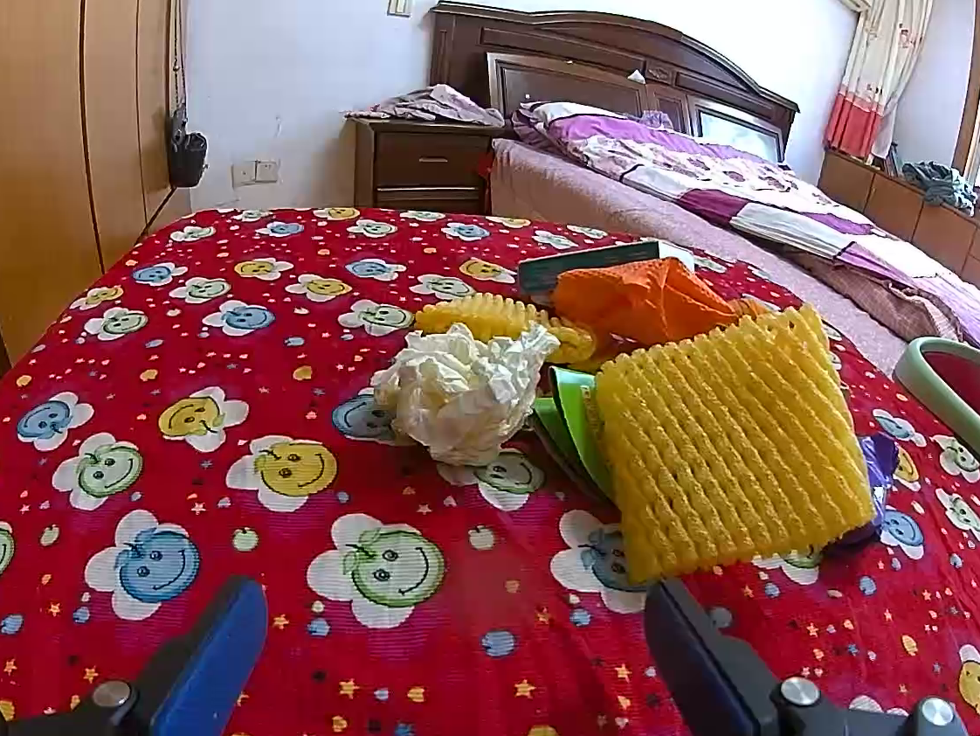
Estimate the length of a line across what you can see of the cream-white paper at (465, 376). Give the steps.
Physical size ≈ 4.8 cm
Opposite edges: (412, 332), (522, 424)
Size in pixels = √((522 - 412)² + (424 - 332)²) = 143 px
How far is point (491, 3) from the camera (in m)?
1.549
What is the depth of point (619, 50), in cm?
176.8
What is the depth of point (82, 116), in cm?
54.2
